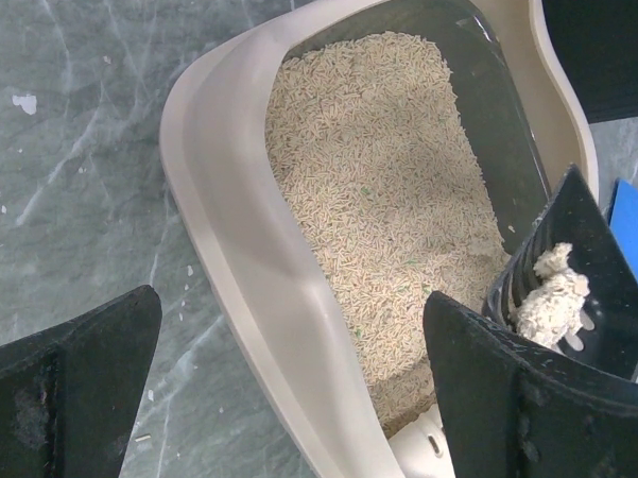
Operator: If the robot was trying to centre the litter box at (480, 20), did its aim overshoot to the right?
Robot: no
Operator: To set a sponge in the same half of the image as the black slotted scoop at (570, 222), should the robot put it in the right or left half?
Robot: right
